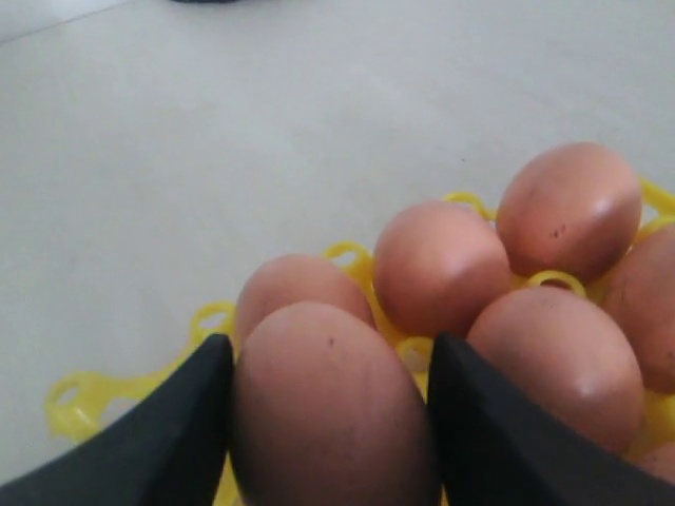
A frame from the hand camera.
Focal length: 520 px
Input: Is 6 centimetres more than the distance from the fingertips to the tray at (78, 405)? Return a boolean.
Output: false
